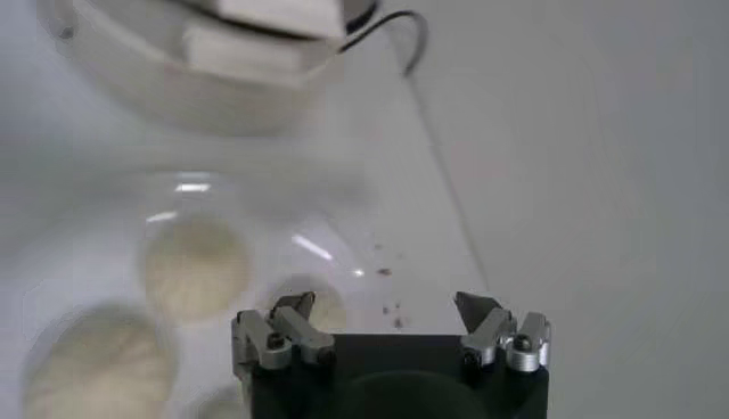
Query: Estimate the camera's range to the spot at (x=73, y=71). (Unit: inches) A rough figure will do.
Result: 13 in
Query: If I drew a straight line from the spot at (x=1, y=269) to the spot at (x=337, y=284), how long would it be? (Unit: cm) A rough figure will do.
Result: 25 cm
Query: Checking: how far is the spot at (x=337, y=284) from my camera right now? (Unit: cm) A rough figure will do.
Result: 37 cm
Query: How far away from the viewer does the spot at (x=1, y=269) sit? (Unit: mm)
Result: 241 mm
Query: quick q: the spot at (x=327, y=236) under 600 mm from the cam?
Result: yep
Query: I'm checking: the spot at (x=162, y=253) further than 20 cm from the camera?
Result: yep
